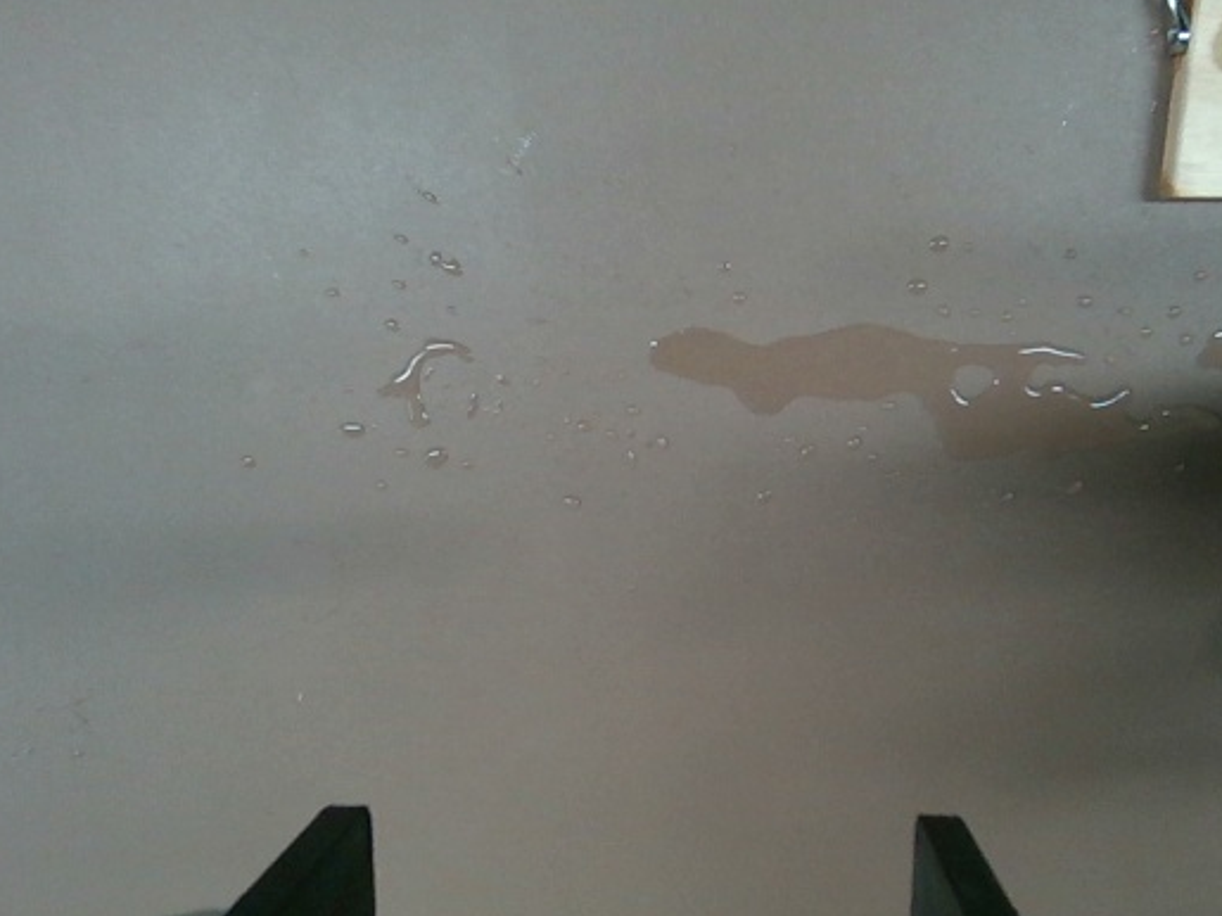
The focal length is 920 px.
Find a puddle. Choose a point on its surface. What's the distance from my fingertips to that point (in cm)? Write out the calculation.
Where the fingertips would meet: at (645, 865), depth ≈ 16.4 cm
Puddle: at (988, 399), depth ≈ 44.6 cm
Forward = object depth - fingertip depth = 44.6 - 16.4 = 28.2 cm
Right of the fingertips ≈ 14.9 cm
Down from the fingertips ≈ -12.0 cm
Distance = √(forward² + right² + down²) = √(28.2² + 14.9² + (-12.0)²) = 34.1 cm
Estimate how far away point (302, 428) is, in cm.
45.6
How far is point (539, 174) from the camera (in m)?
0.41
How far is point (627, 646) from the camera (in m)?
0.49
